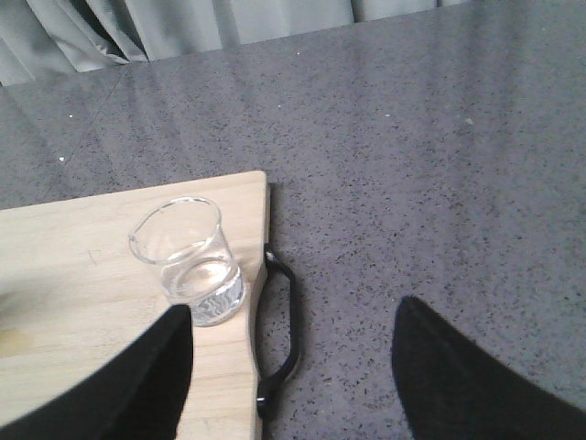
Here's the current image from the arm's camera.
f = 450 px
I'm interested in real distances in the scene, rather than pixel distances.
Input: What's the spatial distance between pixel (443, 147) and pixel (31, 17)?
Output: 22.8 inches.
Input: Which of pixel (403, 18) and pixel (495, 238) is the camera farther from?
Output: Pixel (403, 18).
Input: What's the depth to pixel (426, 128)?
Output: 15.6 inches.
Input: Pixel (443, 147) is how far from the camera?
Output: 14.6 inches.
